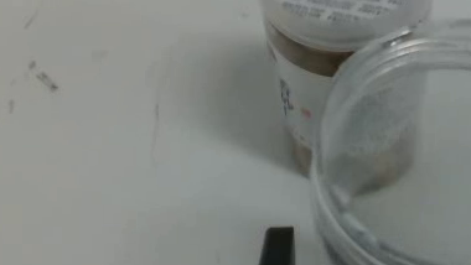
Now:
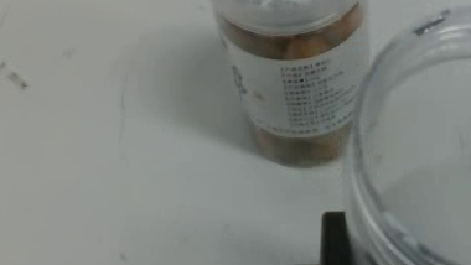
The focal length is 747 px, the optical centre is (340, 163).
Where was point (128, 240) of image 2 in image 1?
[156, 257]
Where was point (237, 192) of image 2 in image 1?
[273, 211]
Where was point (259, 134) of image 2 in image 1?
[300, 151]
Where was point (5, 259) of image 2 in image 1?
out of view
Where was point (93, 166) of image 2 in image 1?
[122, 176]
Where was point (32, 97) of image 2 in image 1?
[61, 99]
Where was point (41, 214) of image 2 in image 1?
[66, 225]
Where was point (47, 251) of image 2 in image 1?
out of view
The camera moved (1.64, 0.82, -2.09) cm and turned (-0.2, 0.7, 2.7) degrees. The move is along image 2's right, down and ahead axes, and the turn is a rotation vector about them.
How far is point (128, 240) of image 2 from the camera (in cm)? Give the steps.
Match in image 1: (156, 257)
Lens distortion: small
With the camera's turn undone = (156, 257) rotated by (0.2, -0.7, -2.7) degrees = (151, 263)
Disparity in x = 151 - 128 = 23 px
Pixels from centre = 151 - 340 = -189 px
Depth = (focal length * move right - pixels from centre * move ahead) / disparity = (747 * 1.64 - (-189) * (-2.09)) / 23 = (1225.08 - 395.01) / 23 = 830.07 / 23 = 36.1 cm
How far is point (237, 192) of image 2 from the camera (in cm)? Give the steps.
Match in image 1: (273, 211)
Lens distortion: small
With the camera's turn undone = (273, 211) rotated by (0.2, -0.7, -2.7) degrees = (266, 212)
Disparity in x = 266 - 237 = 29 px
Pixels from centre = 266 - 340 = -74 px
Depth = (focal length * move right - pixels from centre * move ahead) / disparity = (747 * 1.64 - (-74) * (-2.09)) / 29 = (1225.08 - 154.66) / 29 = 1070.42 / 29 = 36.9 cm
